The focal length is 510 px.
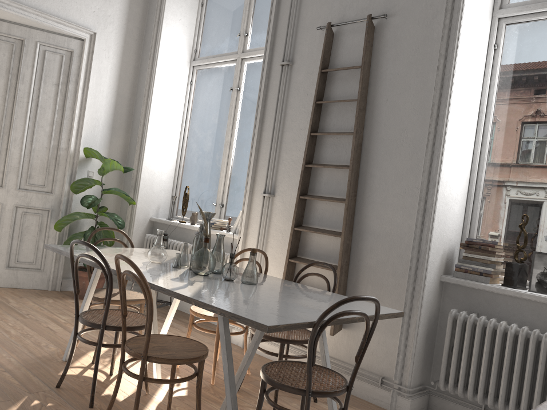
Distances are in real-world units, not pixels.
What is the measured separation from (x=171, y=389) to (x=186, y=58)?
4377mm

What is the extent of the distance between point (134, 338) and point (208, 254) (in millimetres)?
658

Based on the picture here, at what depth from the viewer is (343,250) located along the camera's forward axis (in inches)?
146

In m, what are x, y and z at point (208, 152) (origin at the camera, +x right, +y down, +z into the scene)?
(-0.75, -0.60, 5.89)

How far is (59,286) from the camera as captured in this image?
5656 millimetres

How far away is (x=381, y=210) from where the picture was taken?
3.66 meters

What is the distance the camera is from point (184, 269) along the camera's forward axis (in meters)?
3.26

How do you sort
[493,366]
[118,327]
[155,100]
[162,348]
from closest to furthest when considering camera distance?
[162,348] < [118,327] < [493,366] < [155,100]

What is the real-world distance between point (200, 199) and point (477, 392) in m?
3.65

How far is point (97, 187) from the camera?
591 cm

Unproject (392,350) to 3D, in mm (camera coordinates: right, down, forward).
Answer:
(816, 999, 3488)

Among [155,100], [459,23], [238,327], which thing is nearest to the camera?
[459,23]

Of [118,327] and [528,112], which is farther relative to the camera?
[528,112]

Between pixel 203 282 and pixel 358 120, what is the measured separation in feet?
5.69

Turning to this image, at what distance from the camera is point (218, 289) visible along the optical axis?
8.91ft

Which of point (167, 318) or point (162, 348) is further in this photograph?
point (167, 318)

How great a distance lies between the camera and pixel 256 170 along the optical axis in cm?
459

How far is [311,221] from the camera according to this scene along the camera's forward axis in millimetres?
4088

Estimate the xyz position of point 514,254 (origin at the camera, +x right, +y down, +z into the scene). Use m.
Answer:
(1.66, 0.34, 3.49)

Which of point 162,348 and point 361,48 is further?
point 361,48

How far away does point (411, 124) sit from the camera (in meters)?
3.56

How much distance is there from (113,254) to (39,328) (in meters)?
1.27

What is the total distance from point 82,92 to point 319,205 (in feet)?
10.6
